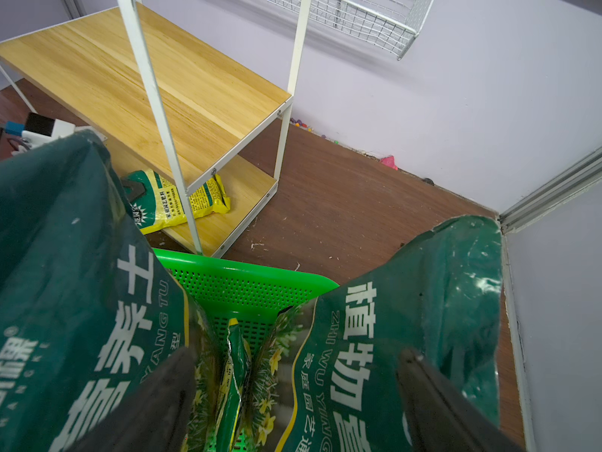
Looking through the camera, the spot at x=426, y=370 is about 3.2in away.
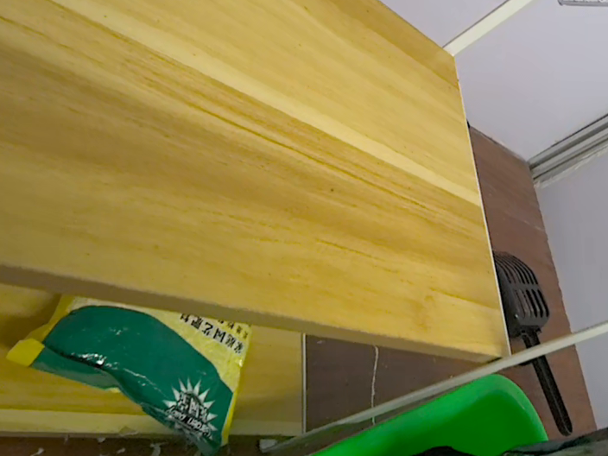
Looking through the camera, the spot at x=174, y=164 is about 8.3in away.
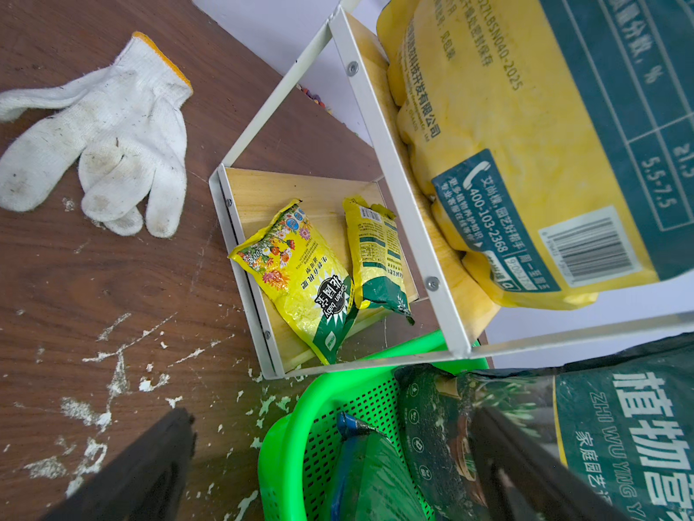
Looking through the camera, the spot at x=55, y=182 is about 8.0in away.
